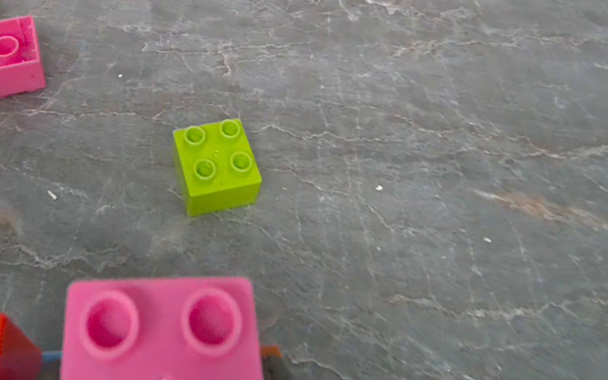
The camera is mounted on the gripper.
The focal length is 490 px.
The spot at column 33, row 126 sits 0.214 metres from the camera.
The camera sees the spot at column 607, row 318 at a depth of 0.247 metres.
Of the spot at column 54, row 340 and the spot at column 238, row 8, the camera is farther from the spot at column 238, row 8.
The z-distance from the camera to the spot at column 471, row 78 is 0.295 metres.
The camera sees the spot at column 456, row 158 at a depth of 0.267 metres.
